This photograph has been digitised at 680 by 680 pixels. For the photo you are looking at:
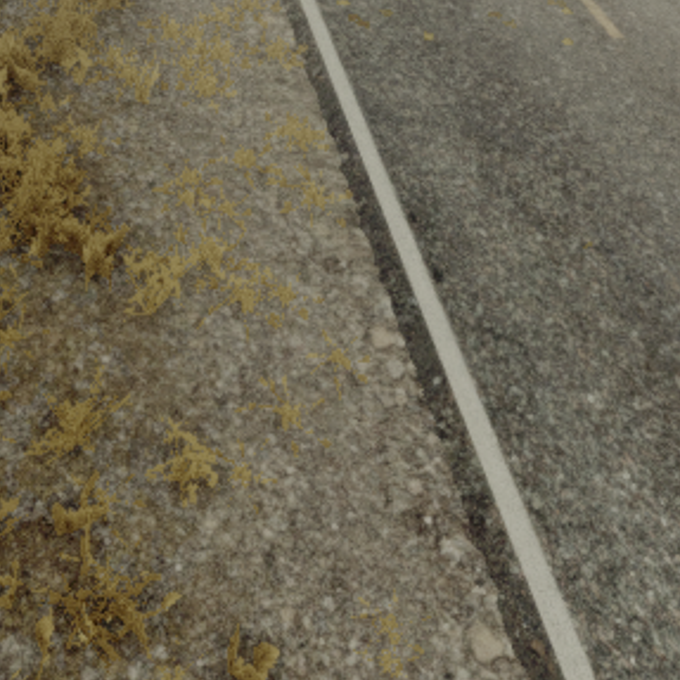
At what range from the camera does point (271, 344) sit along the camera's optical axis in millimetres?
5623

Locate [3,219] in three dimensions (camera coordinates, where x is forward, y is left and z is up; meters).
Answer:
(5.00, 2.37, 0.83)

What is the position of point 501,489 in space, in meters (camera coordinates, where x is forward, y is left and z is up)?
(5.43, -0.97, -0.88)

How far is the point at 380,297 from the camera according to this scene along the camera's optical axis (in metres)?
6.12

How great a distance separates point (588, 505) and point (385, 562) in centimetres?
141

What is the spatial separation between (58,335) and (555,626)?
137 inches

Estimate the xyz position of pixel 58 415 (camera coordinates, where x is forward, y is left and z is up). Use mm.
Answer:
(4710, 1768, -465)

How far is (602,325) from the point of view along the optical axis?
252 inches

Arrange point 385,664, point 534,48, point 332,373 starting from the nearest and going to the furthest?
1. point 385,664
2. point 332,373
3. point 534,48

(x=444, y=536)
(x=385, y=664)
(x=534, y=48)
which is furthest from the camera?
(x=534, y=48)

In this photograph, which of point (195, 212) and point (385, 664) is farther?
point (195, 212)

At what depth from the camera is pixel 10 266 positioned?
520 centimetres

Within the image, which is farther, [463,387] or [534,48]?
[534,48]

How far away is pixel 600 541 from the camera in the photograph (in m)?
5.42

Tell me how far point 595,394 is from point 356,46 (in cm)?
407

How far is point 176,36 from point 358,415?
4203 millimetres

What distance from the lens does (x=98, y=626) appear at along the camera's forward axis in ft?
13.6

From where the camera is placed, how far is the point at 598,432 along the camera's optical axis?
5.85m

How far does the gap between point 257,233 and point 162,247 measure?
0.81 meters

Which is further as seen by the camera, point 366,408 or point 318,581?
point 366,408

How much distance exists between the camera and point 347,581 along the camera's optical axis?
16.2ft

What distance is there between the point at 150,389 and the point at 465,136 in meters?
3.95

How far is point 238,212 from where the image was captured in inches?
244
